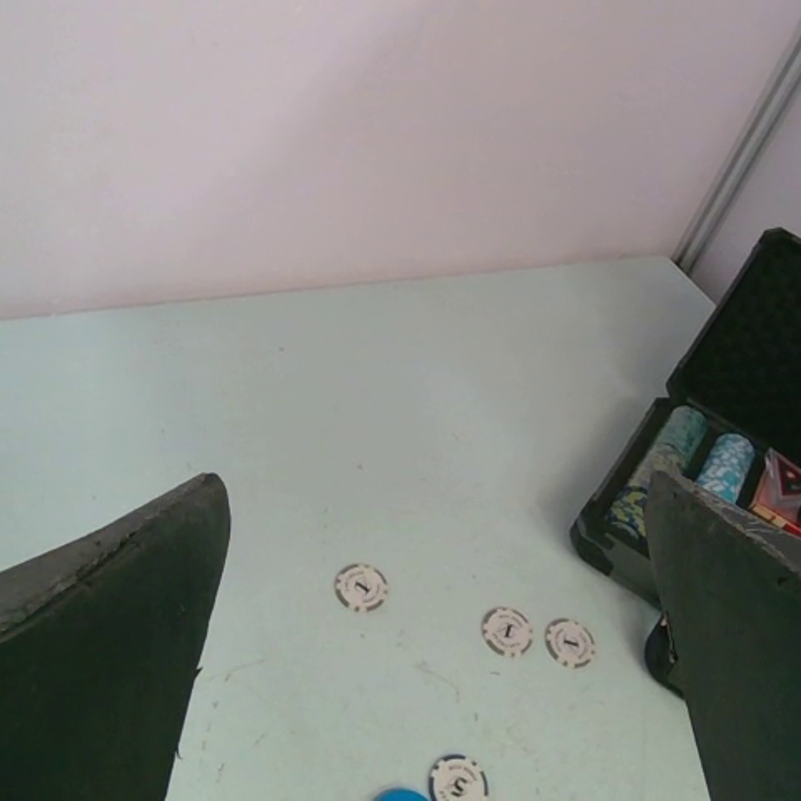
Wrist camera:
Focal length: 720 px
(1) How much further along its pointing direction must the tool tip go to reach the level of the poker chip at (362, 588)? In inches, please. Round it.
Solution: Approx. 6 inches.
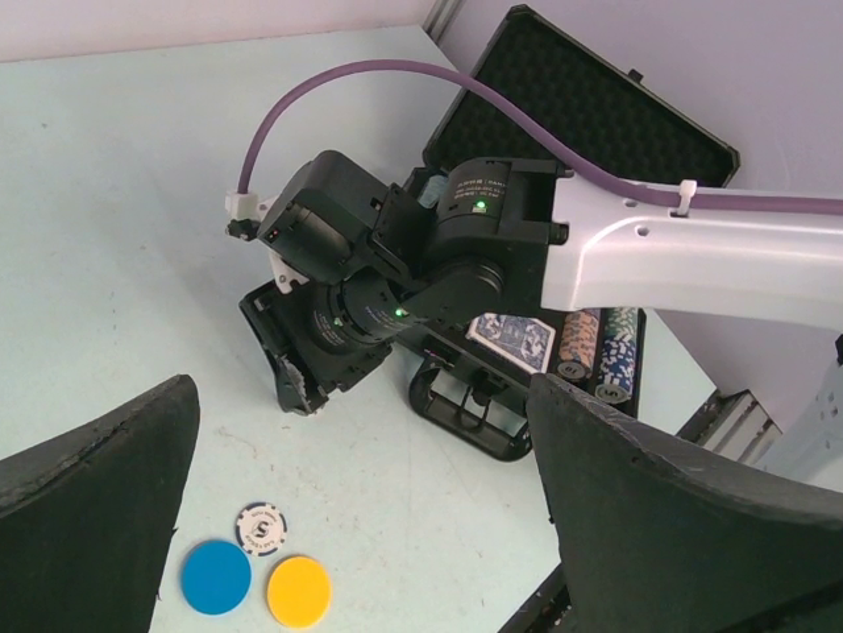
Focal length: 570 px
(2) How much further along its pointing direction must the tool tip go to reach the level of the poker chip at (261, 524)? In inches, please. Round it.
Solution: Approx. 3 inches.
